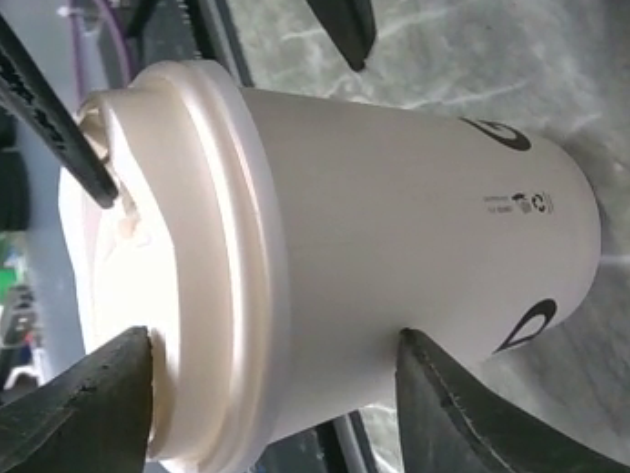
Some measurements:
What's the distance to the spot at pixel (306, 213) from the camera position? Reply in plain English. Answer: The camera sees the spot at pixel (306, 213) at a depth of 5.2 in.
What's the distance to the spot at pixel (445, 404) from the camera position? Reply in plain English. Answer: The camera sees the spot at pixel (445, 404) at a depth of 4.1 in.
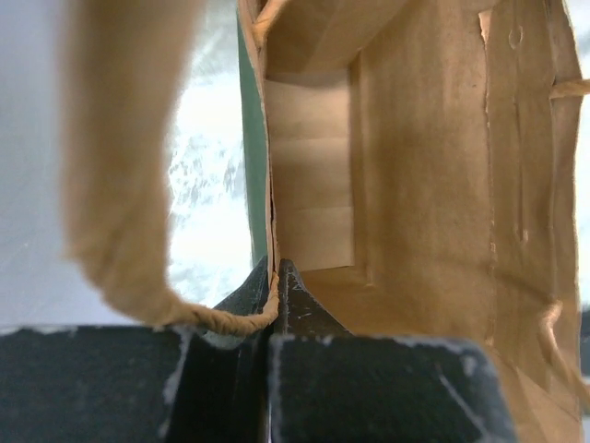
What's the distance to the spot at pixel (291, 332) from the camera position? Reply in plain English. Answer: The camera sees the spot at pixel (291, 332) at a depth of 3.0 in.
What's the distance to the spot at pixel (273, 294) from the camera position? Reply in plain English. Answer: The camera sees the spot at pixel (273, 294) at a depth of 4.0 in.
